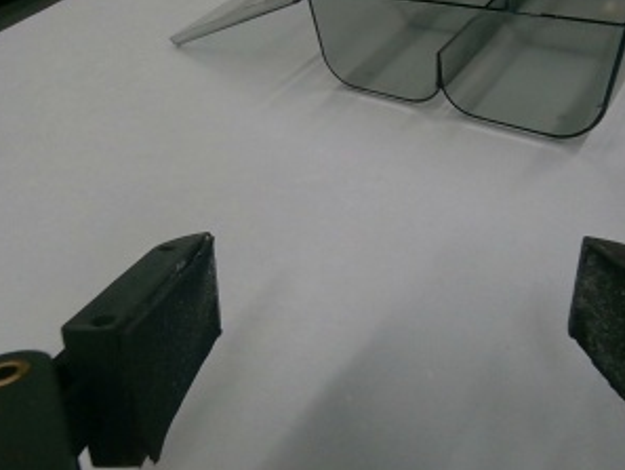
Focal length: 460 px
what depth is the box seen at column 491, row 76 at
7.0 in
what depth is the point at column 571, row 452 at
3.8 in
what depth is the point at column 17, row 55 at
12.8 in
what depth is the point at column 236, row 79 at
9.5 in
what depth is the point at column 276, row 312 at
5.5 in
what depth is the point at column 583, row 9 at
8.3 in
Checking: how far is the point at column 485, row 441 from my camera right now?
4.1 in
